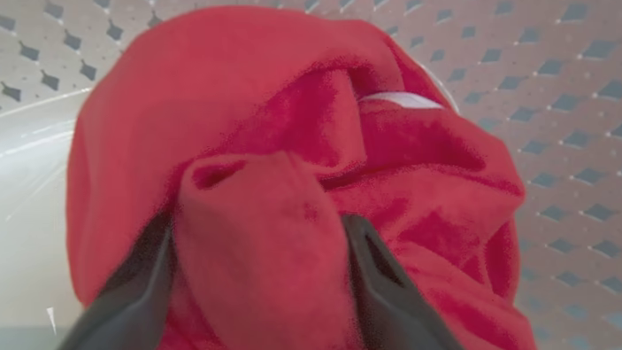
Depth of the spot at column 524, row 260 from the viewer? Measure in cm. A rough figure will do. 17 centimeters or so.
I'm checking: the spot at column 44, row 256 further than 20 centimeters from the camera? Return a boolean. False
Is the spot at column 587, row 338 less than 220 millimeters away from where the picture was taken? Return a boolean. True
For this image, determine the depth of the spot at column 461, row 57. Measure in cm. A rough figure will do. Somewhere near 16 centimeters.
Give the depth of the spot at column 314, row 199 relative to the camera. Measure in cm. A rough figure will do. 9 centimeters from the camera.
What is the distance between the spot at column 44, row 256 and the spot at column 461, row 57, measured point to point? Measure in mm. roughly 167 millimeters
